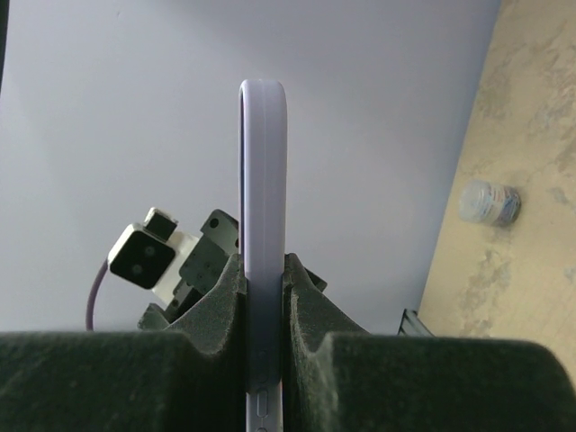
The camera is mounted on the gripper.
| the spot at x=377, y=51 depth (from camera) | 0.74 m. |
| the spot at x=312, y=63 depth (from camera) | 0.74 m. |
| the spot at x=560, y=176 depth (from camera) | 0.45 m. |
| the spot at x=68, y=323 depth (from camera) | 0.81 m. |
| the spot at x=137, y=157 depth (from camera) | 0.76 m. |
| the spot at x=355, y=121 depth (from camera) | 0.75 m. |
